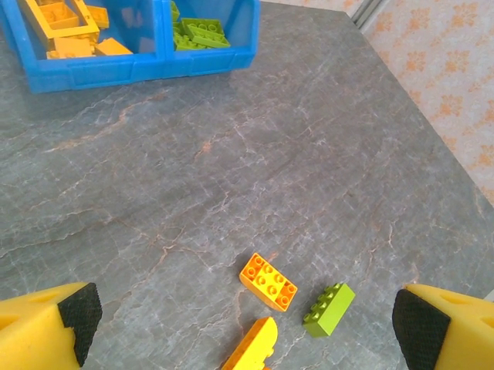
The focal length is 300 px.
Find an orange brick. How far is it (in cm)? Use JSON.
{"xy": [268, 281], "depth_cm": 33.3}
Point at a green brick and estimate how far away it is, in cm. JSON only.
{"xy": [328, 309], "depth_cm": 33.3}
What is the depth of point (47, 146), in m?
0.331
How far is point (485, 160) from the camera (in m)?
0.658
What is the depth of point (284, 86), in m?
0.545
